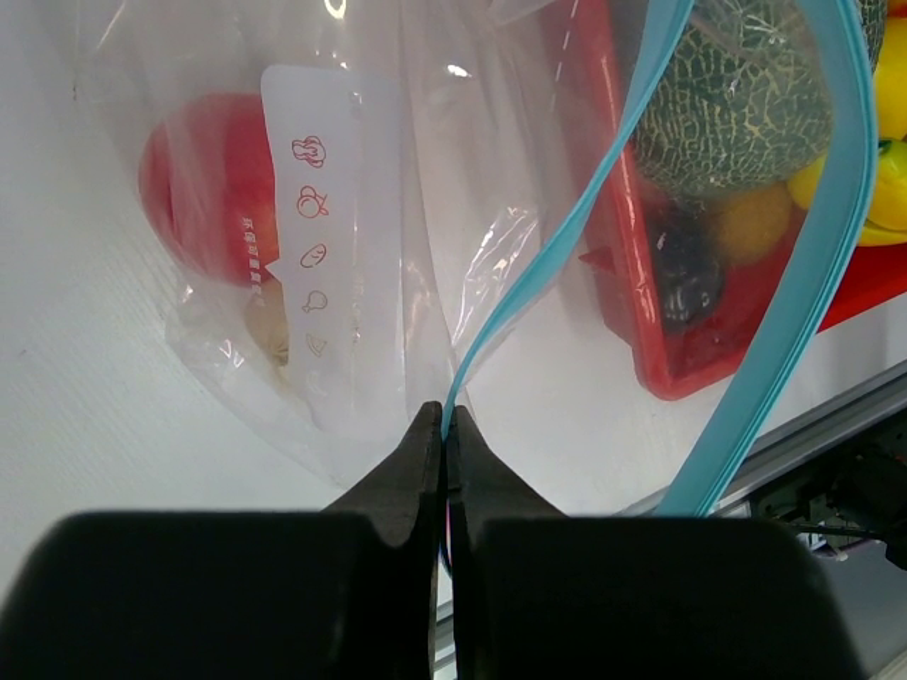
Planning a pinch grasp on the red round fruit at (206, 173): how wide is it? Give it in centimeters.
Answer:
Approx. 6.5 cm
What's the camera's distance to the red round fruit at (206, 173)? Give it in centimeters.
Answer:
Approx. 26.3 cm
